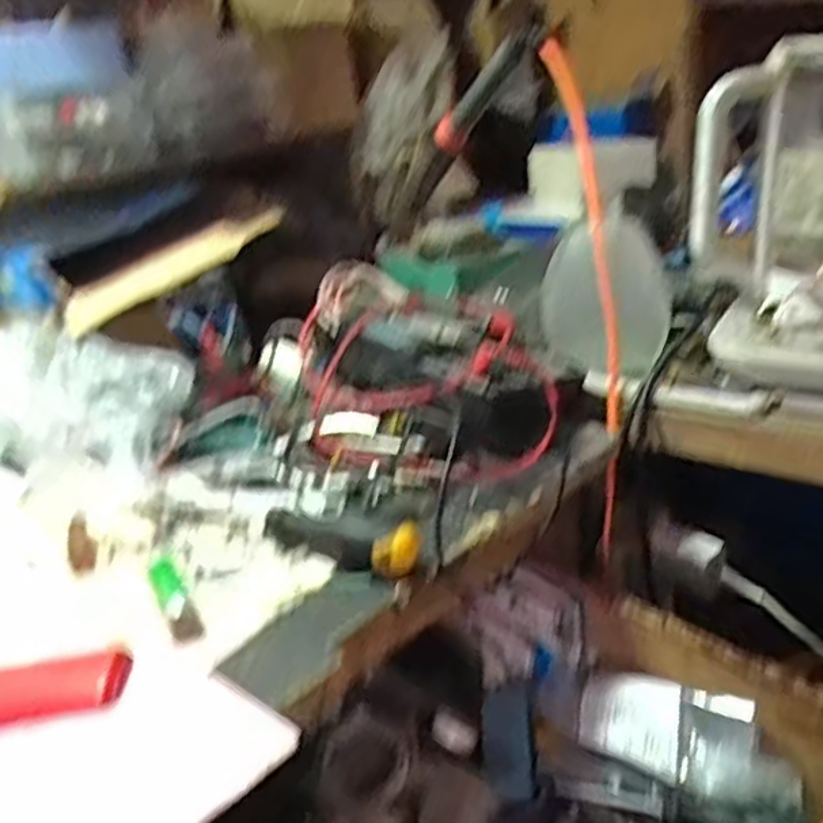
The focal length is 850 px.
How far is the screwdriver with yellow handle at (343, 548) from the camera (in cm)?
48.5
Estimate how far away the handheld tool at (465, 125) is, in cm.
71.9
